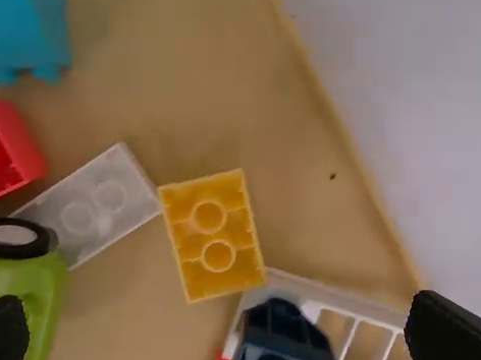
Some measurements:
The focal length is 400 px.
1. What's the overall length of the small yellow plastic brick seen at [213, 235] (inches)? Roughly is fine.
2 inches
2. Farther one, the translucent white brick seen at [93, 202] or the turquoise block?
The translucent white brick
3. If I drew a straight line from the turquoise block seen at [5, 20] to the translucent white brick seen at [93, 202], how long would it be (inches)? Roughly is fine.
3 inches
